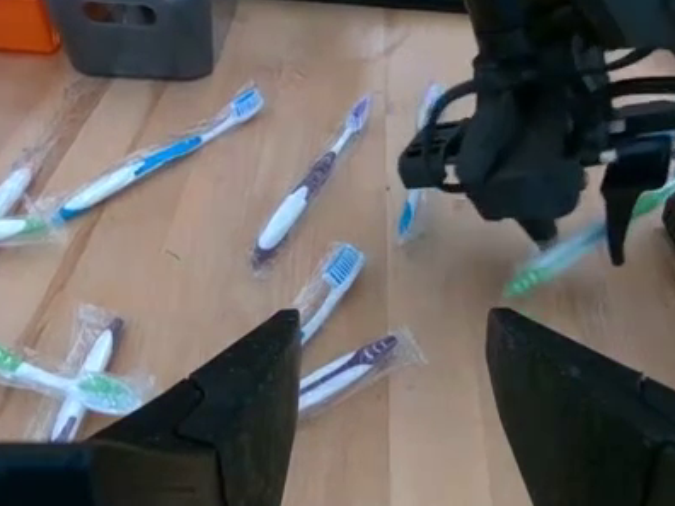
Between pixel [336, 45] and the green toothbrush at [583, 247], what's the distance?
Approx. 320 millimetres.
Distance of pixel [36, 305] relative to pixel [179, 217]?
Approx. 99 millimetres.
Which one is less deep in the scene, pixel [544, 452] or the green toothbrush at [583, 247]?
Pixel [544, 452].
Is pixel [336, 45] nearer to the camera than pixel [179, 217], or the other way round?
Pixel [179, 217].
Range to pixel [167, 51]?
Approx. 449 millimetres.
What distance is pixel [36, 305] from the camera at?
Approx. 307 millimetres.
